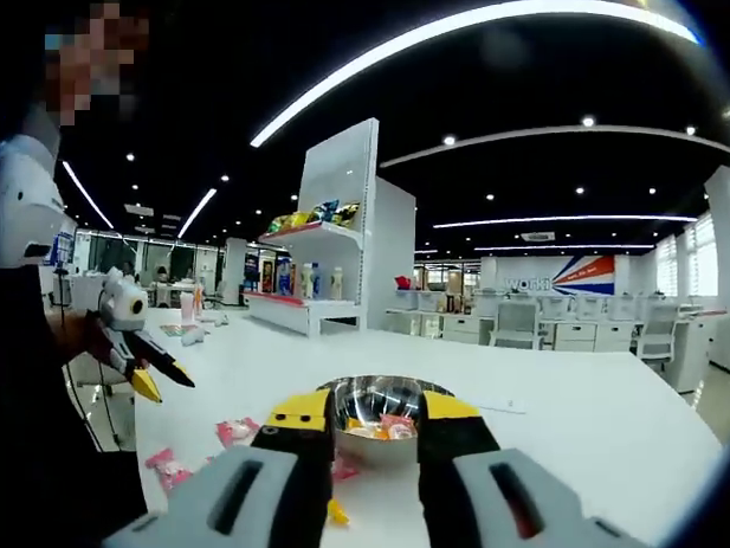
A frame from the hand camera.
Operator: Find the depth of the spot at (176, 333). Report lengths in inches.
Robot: approx. 32.0 in
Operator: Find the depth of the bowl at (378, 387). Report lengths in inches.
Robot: approx. 14.6 in
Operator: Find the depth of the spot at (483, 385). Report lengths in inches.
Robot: approx. 21.5 in
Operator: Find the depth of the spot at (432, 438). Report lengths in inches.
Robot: approx. 2.8 in
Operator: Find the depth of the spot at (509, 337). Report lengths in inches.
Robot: approx. 77.5 in
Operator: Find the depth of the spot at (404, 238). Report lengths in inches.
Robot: approx. 145.8 in
